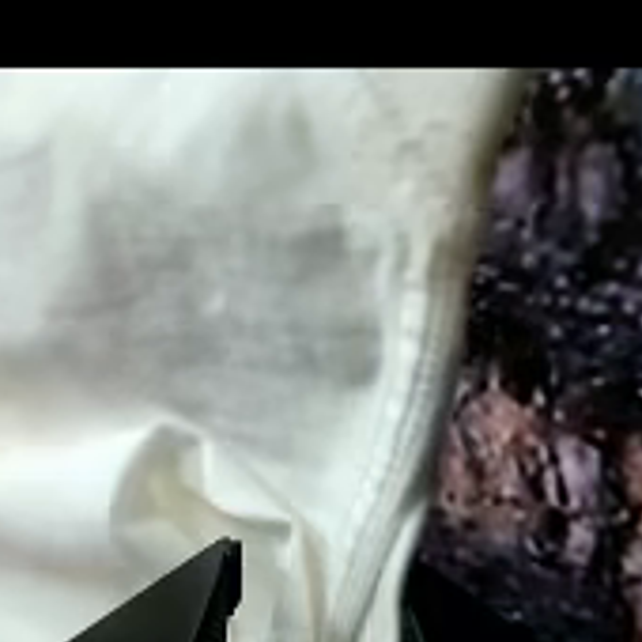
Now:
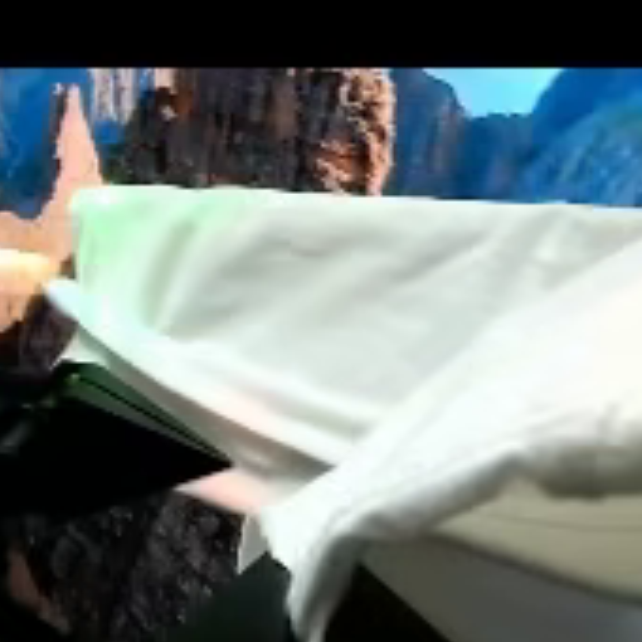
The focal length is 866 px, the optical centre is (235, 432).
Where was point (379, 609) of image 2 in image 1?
on the gripper
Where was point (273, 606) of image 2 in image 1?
on the gripper
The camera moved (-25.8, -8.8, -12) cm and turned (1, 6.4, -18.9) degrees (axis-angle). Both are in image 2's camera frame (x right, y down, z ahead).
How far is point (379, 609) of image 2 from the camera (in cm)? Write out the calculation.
In image 1: it moves with the camera, so can't triangulate
Depth by eye ≈ 13.0 cm
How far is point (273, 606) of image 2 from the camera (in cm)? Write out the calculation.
In image 1: it moves with the camera, so can't triangulate
Depth by eye ≈ 13.1 cm
